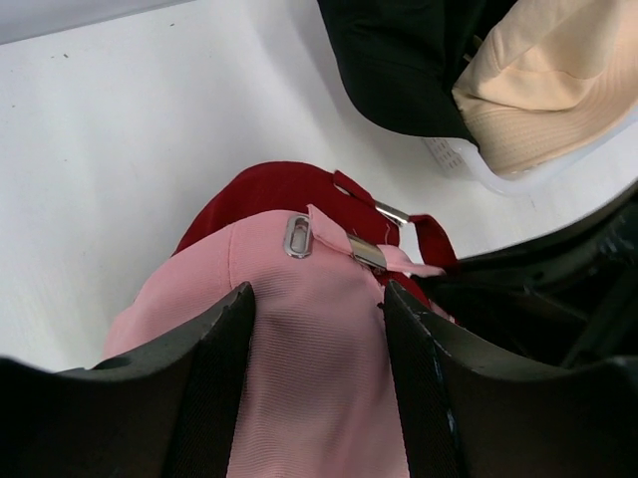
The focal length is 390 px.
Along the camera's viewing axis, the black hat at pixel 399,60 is 30.0cm out.
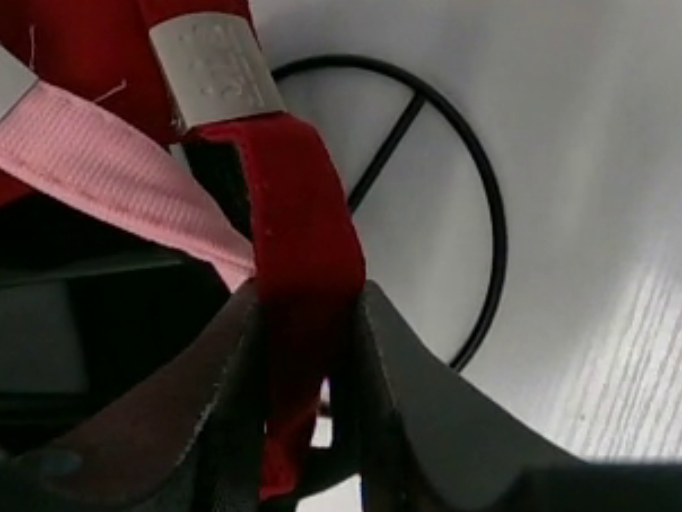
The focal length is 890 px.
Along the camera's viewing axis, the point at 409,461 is 7.9cm out.
